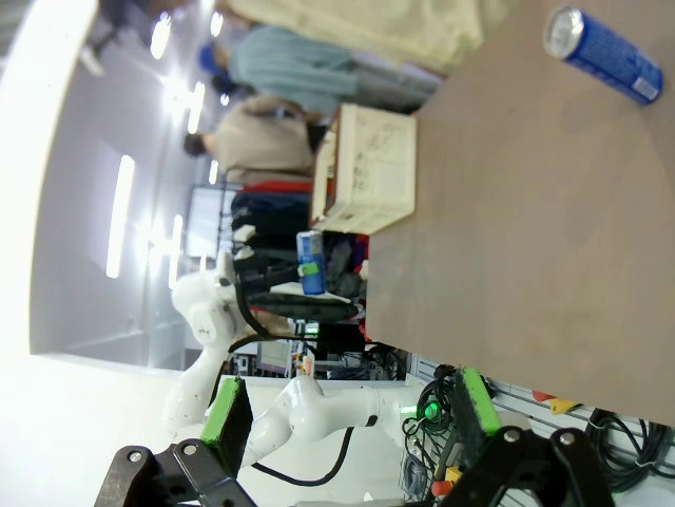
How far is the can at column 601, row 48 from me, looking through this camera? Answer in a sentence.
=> It's roughly 24 centimetres from the lens.
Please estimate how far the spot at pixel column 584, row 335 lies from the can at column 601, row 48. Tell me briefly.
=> About 29 centimetres apart.
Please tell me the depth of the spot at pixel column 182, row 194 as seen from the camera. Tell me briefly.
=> Roughly 410 centimetres from the viewpoint.
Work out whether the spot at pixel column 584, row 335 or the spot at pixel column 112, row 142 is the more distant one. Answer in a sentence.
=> The spot at pixel column 112, row 142, it's more distant.
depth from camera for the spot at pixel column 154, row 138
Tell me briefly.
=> Maybe 352 centimetres.
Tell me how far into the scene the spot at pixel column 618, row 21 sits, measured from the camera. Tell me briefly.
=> Looks like 29 centimetres.
